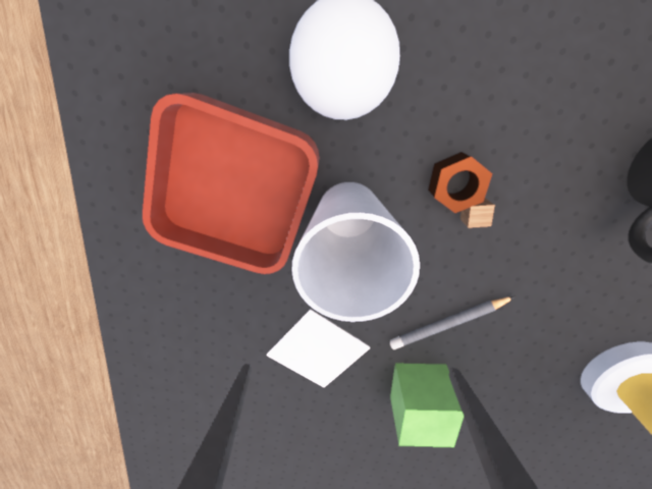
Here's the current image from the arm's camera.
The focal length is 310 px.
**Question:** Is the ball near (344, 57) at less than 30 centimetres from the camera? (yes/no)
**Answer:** Yes

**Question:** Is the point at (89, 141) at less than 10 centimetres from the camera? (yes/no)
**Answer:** No

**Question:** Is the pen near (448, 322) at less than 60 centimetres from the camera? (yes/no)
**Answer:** Yes

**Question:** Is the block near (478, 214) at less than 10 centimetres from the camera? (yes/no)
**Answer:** No

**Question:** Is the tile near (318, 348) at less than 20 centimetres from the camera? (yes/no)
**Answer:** No

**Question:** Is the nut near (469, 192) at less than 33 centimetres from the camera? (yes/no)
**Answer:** Yes

